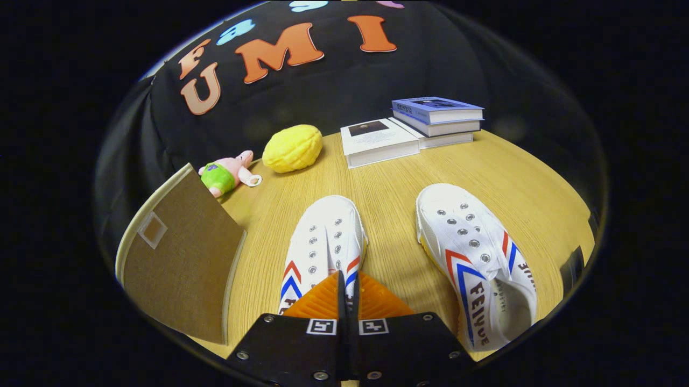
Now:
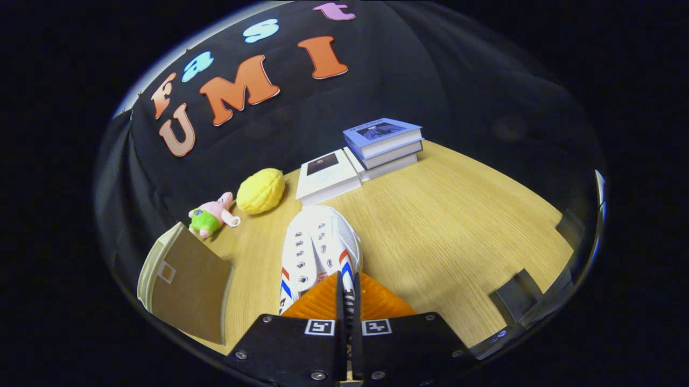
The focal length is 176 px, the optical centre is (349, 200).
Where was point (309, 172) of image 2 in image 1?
[353, 133]
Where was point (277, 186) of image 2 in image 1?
[317, 142]
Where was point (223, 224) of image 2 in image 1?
[238, 184]
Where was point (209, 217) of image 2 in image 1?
[224, 173]
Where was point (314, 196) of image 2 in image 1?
[365, 155]
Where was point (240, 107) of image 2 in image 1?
[277, 67]
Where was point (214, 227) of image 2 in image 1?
[228, 185]
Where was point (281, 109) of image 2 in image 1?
[322, 74]
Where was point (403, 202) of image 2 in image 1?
[472, 173]
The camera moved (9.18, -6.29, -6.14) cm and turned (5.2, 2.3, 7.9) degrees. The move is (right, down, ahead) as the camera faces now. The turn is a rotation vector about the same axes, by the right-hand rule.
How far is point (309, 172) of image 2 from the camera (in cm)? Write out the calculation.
Match in image 1: (353, 133)
Lens distortion: too large to triangulate
Depth by eye ≈ 53.3 cm
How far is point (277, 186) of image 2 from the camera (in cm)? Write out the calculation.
Match in image 1: (317, 142)
Lens distortion: too large to triangulate
Depth by eye ≈ 47.8 cm
